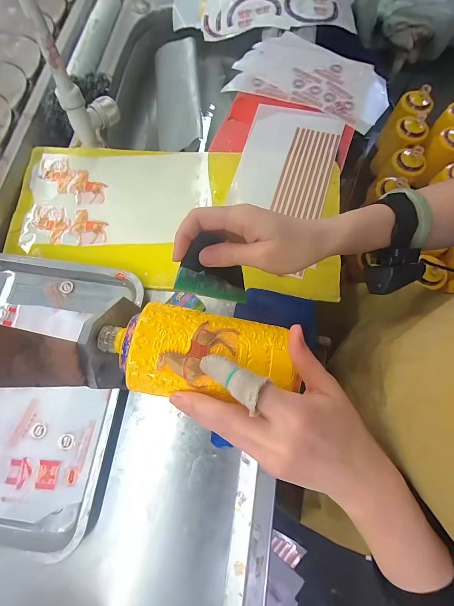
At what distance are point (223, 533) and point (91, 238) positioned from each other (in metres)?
0.436

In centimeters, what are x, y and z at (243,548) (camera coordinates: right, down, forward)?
(1.8, 27.0, 29.5)

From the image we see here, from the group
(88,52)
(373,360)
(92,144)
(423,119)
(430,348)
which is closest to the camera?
(430,348)

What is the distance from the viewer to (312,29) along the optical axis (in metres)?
0.535

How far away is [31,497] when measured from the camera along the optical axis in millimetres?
322

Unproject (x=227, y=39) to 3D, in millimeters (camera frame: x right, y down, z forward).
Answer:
(1, -552, 560)

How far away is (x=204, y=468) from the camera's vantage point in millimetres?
324

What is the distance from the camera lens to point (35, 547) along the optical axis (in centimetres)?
29.7

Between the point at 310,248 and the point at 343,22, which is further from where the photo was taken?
the point at 343,22

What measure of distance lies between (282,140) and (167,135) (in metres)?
0.288

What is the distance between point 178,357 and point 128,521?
9.71 inches

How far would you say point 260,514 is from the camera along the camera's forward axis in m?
0.306

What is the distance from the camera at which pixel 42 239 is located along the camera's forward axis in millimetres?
424

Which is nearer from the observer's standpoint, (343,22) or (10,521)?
(10,521)

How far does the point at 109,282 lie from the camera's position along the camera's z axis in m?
0.394

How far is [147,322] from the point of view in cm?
23.2

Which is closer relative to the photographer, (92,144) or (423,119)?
(92,144)

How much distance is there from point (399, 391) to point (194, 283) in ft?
0.659

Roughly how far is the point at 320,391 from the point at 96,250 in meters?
0.375

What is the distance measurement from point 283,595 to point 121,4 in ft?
3.980

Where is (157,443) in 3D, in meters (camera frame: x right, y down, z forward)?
(-0.086, 0.175, 0.333)

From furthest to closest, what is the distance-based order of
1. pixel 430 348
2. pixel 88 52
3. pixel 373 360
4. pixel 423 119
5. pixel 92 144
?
pixel 423 119, pixel 88 52, pixel 92 144, pixel 373 360, pixel 430 348

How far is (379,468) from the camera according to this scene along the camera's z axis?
0.199 m
